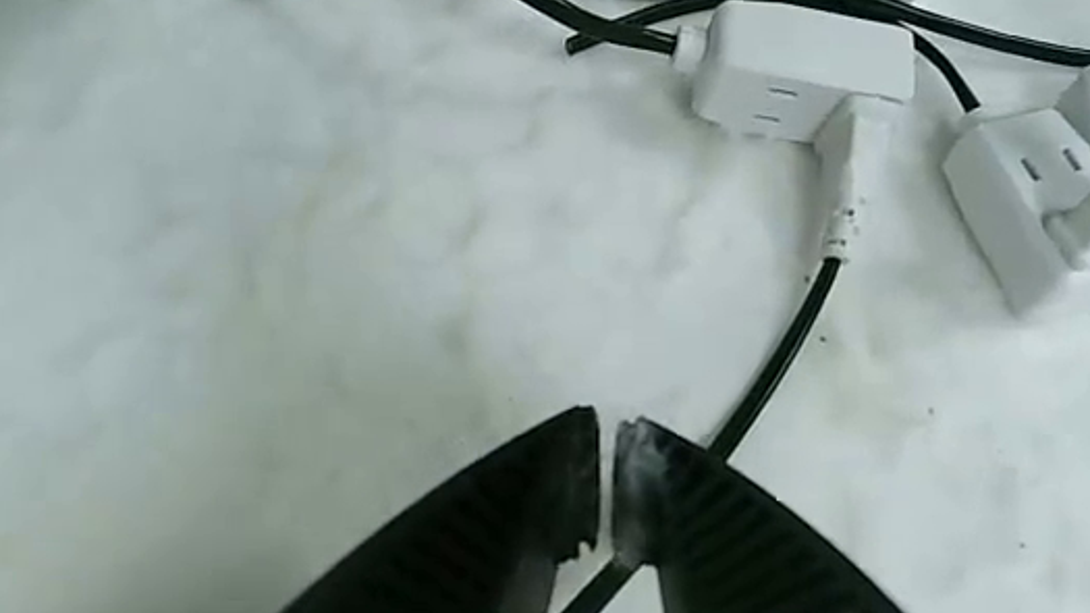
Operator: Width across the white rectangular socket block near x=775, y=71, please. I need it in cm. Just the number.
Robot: 3.0
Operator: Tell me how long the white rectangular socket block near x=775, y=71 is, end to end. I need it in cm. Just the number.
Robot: 4.9
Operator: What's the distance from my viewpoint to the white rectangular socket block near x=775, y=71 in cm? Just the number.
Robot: 21.0
